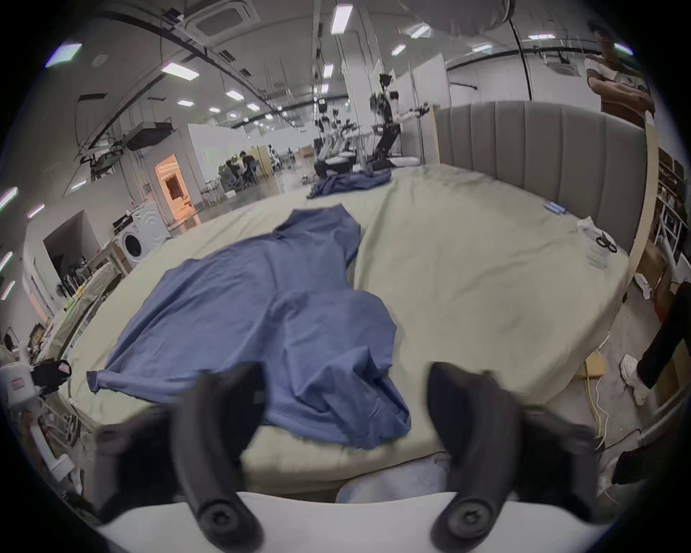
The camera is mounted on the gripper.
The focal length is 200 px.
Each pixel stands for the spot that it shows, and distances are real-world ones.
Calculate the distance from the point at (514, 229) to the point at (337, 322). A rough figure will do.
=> 42 cm
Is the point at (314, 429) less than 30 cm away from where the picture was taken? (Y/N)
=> Y
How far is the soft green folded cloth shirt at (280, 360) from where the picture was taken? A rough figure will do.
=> not visible
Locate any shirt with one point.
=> (262, 299)
